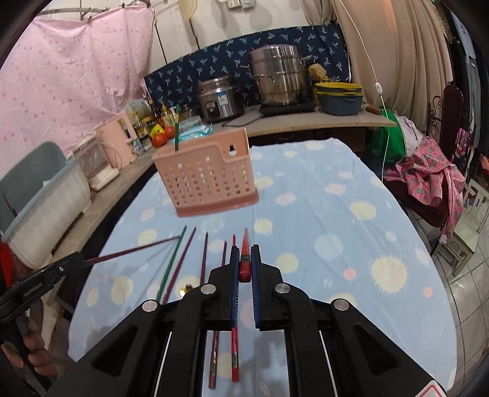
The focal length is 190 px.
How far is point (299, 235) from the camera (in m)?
0.30
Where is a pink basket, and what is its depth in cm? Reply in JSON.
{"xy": [207, 180], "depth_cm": 35.8}
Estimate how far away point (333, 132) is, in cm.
76.2
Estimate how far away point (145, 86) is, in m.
1.11
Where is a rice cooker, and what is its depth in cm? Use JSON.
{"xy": [218, 98], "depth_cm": 91.0}
